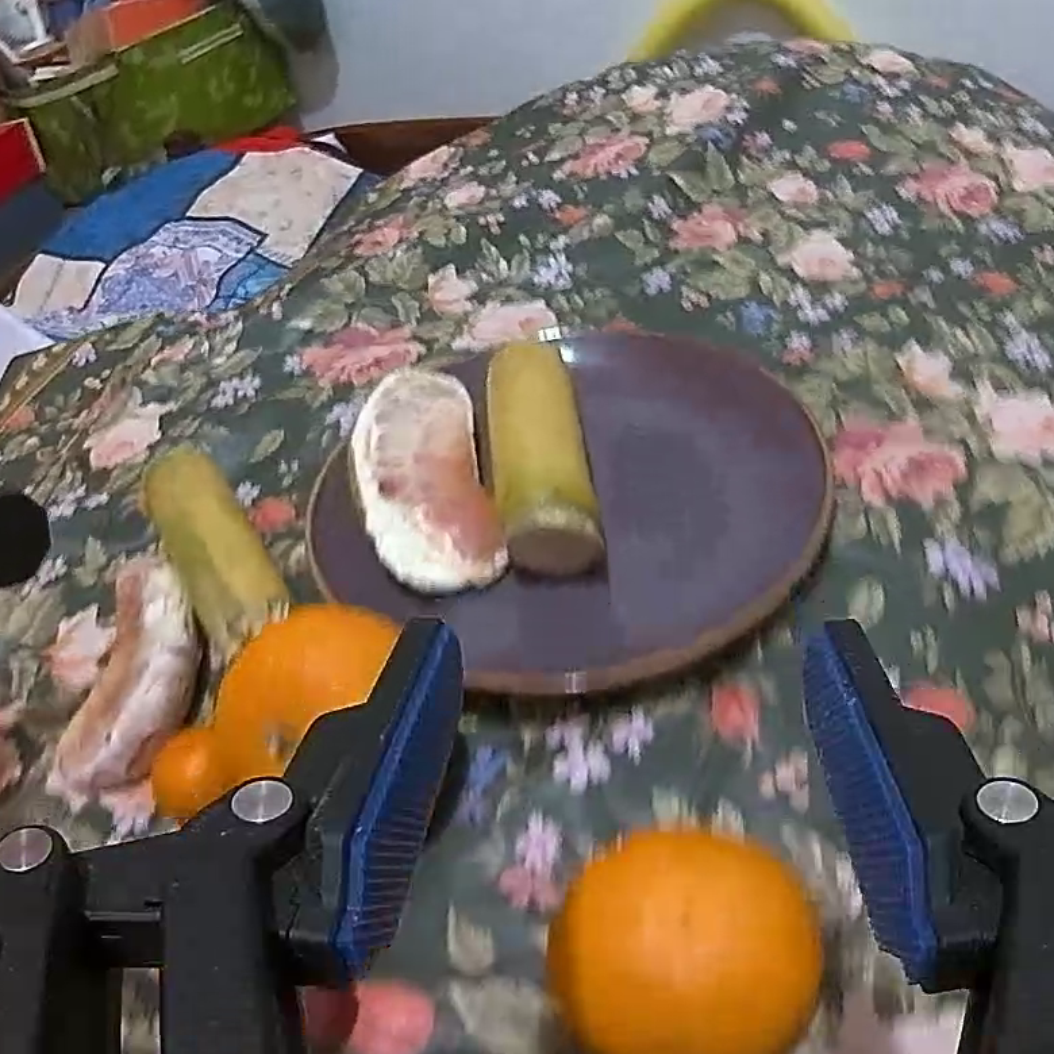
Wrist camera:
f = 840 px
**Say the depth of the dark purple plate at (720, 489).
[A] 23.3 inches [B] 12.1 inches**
[B]

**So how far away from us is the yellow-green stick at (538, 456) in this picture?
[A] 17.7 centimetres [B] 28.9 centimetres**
[B]

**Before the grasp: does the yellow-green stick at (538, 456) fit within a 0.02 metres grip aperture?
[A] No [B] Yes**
[A]

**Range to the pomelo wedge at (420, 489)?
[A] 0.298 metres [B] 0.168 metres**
[A]

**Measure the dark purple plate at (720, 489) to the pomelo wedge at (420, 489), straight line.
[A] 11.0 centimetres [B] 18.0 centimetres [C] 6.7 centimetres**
[A]

